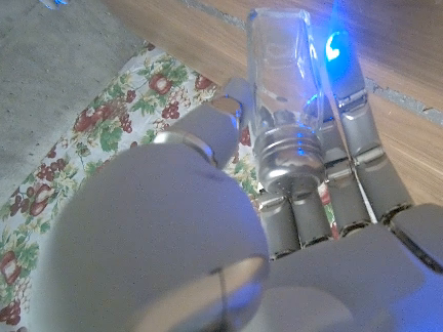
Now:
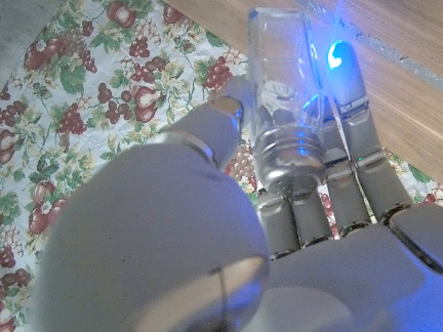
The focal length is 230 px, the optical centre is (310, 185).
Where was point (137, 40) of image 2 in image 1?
[170, 104]
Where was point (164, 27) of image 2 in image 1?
[195, 92]
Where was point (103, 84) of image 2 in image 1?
[135, 142]
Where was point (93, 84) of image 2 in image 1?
[127, 142]
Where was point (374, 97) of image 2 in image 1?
[396, 150]
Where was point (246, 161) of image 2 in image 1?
hidden
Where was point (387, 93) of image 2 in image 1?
[409, 146]
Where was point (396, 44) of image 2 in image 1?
[418, 95]
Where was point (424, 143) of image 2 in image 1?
out of view
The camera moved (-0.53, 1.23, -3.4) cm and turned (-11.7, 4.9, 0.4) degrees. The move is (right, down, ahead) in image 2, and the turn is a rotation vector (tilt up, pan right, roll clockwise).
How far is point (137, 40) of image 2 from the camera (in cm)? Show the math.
In image 1: (170, 104)
Lens distortion: small, but non-square pixels can throw off triangulation
Depth by eye ≈ 61.3 cm
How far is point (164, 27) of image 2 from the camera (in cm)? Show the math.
In image 1: (195, 92)
Lens distortion: small, but non-square pixels can throw off triangulation
Depth by eye ≈ 60.9 cm
